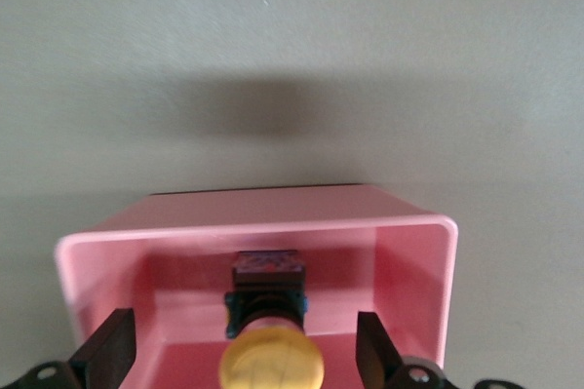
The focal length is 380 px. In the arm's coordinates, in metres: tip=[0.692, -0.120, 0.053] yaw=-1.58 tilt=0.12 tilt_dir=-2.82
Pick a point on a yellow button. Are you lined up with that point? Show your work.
Yellow button: at (270, 367)
Going straight down, the gripper lands at: (249, 321)
Offset right in the picture ≈ 0.008 m
Offset up in the picture ≈ 0.000 m
Picture right, in the arm's axes = (cos(yaw), sin(yaw)) = (cos(-1.58), sin(-1.58)) = (-0.009, -1.000)
Picture up, in the arm's axes = (-sin(yaw), cos(yaw)) = (1.000, -0.009)
Move = offset right × picture right + offset up × picture up = 0.008 × (-0.009, -1.000) + 0.000 × (1.000, -0.009) = (0.000, -0.008) m
Goal = tip + move = (0.692, -0.120) + (0.000, -0.008) = (0.692, -0.128) m
Distance to move = √(0.000² + (-0.008)²) = 0.008 m
Lined up (within 0.02 m)? 0.008 < 0.02, so yes
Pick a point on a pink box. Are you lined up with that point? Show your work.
Pink box: at (253, 216)
Going straight down, the gripper lands at: (249, 321)
Offset right in the picture ≈ 0.003 m
Offset up in the picture ≈ 0.048 m
Picture right, in the arm's axes = (cos(yaw), sin(yaw)) = (cos(-1.58), sin(-1.58)) = (-0.009, -1.000)
Picture up, in the arm's axes = (-sin(yaw), cos(yaw)) = (1.000, -0.009)
Move = offset right × picture right + offset up × picture up = 0.003 × (-0.009, -1.000) + 0.048 × (1.000, -0.009) = (0.048, -0.003) m
Goal = tip + move = (0.692, -0.120) + (0.048, -0.003) = (0.740, -0.123) m
Distance to move = √(0.048² + (-0.003)²) = 0.048 m
Lined up (within 0.02 m)? 0.048 ≥ 0.02, so no
